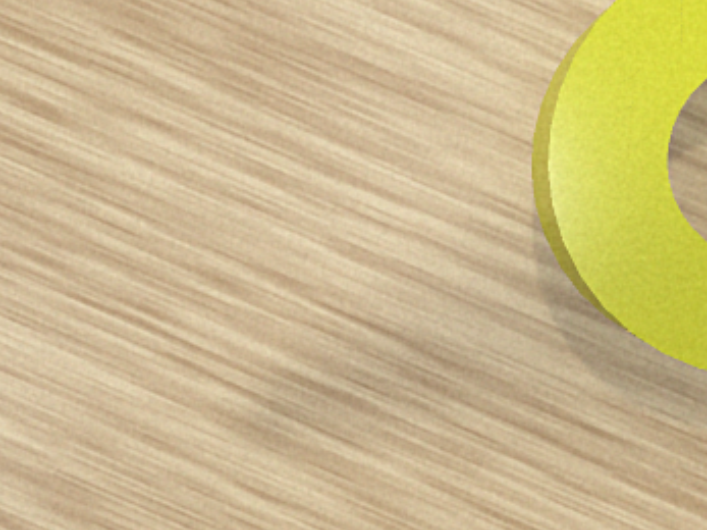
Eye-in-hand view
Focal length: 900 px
| camera-to-spot at column 441, row 374 distance | 6.3in. |
| the spot at column 555, row 316 distance from viewpoint | 6.3in. |
| lens-to-spot at column 699, row 496 distance | 6.3in. |
| the spot at column 498, row 420 observed depth | 6.3in. |
